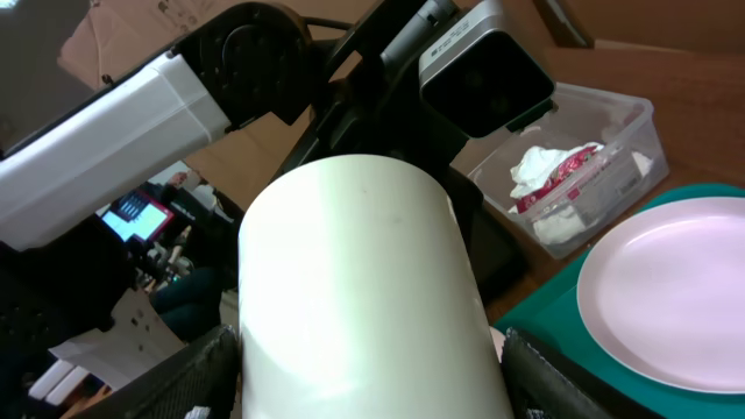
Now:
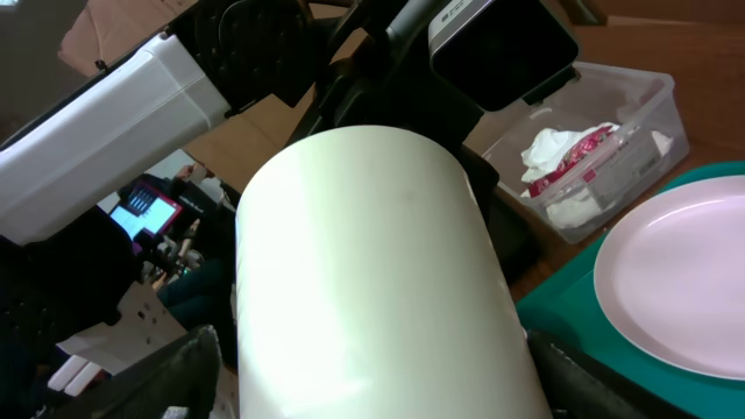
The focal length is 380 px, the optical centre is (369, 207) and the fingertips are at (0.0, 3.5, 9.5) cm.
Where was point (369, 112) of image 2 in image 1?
[363, 137]
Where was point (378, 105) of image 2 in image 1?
[372, 130]
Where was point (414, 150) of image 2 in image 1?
[402, 179]
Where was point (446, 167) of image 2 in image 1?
[430, 193]
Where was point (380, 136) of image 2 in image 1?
[372, 165]
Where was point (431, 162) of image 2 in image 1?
[417, 189]
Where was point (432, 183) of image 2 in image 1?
[414, 208]
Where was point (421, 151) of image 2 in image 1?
[409, 180]
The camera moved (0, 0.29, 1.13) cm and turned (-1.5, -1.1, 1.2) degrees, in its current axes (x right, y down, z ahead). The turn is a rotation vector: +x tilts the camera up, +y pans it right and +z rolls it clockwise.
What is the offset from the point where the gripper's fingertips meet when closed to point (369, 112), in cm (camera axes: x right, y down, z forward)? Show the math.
Same point in image 1: (363, 137)
Lens distortion: small
Without the rotation = (363, 137) rotated by (1.5, 1.1, -1.2) degrees = (369, 127)
Parallax in y = 127 - 112 = 15 px
Pixels from centre = 127 - 207 = -80 px
Depth = (focal length * move down - pixels from centre * move ahead) / parallax = (380 * 0.29 - (-80) * 1.13) / 15 = (110.2 - (-90.4)) / 15 = 200.6 / 15 = 13.4 cm
Right of the camera = (x - centre x) * depth / focal length = (369 - 369) * 13.4 / 380 = 0.0 cm
Down from the camera = (y - centre y) * depth / focal length = (112 - 207) * 13.4 / 380 = -3.4 cm
From the fingertips = (right, down, depth) - fingertips = (0.0, -3.4, 13.4) - (0.0, 3.5, 9.5) = (0.0, -6.9, 3.9) cm
Between the fingers? no
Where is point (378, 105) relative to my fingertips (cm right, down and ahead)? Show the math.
Same point in image 1: (372, 130)
Lens distortion: small, but the point shifts too little to triangulate reliably
Depth by eye: about 13.6 cm
Right of the camera = (x - centre x) * depth / focal length = (378 - 369) * 13.6 / 380 = 0.3 cm
Down from the camera = (y - centre y) * depth / focal length = (105 - 207) * 13.6 / 380 = -3.7 cm
From the fingertips = (right, down, depth) - fingertips = (0.3, -3.7, 13.6) - (0.0, 3.5, 9.5) = (0.3, -7.2, 4.1) cm
Between the fingers? no
